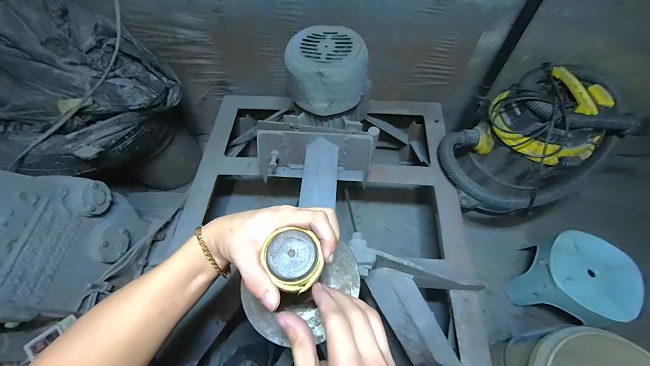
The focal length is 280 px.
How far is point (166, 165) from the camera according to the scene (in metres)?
0.93

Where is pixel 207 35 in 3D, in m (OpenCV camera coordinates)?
(-0.336, -0.423, 0.788)

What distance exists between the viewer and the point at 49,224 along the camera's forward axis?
511 mm

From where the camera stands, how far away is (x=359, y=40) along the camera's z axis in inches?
23.18

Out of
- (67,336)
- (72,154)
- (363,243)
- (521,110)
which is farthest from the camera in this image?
(521,110)

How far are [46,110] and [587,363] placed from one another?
1387 millimetres

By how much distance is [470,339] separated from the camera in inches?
22.19

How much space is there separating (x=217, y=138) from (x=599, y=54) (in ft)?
3.58

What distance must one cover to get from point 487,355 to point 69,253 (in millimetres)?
860

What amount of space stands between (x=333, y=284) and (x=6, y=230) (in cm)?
54.8

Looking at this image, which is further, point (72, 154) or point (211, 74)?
point (211, 74)

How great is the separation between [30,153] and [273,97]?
2.000 ft

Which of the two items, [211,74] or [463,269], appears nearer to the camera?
[463,269]

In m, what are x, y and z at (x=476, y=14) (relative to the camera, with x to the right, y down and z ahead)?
(0.376, -0.416, 0.681)

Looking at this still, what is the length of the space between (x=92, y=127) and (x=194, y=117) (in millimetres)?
490

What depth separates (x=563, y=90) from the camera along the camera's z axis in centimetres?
69.2

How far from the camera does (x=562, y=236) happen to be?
2.483ft

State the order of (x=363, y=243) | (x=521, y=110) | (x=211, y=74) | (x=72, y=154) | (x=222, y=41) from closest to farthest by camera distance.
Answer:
1. (x=363, y=243)
2. (x=72, y=154)
3. (x=521, y=110)
4. (x=222, y=41)
5. (x=211, y=74)

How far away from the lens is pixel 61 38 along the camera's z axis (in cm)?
66.2

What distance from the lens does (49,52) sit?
67.0 centimetres

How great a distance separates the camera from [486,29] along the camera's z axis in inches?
28.21

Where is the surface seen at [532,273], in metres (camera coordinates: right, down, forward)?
(0.579, 0.252, 0.767)

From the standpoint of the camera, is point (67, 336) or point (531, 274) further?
point (531, 274)
